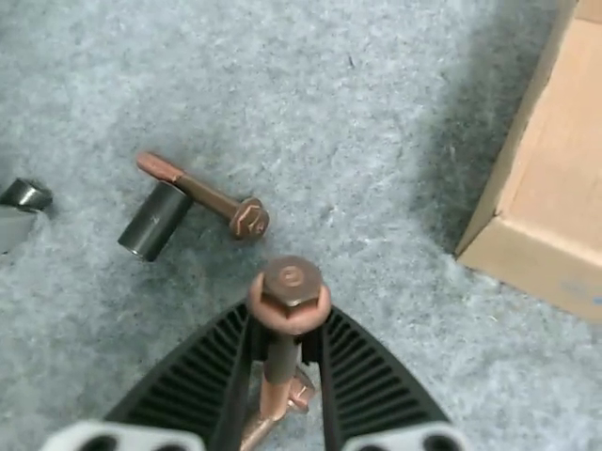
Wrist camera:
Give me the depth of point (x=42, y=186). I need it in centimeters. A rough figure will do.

21 cm

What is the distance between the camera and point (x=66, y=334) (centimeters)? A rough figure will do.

18 cm

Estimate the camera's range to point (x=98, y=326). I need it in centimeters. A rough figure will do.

18 cm

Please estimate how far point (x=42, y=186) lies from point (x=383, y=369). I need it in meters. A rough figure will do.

0.20 m

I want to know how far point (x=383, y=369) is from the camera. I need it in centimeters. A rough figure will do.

9 cm

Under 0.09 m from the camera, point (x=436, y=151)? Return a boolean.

false

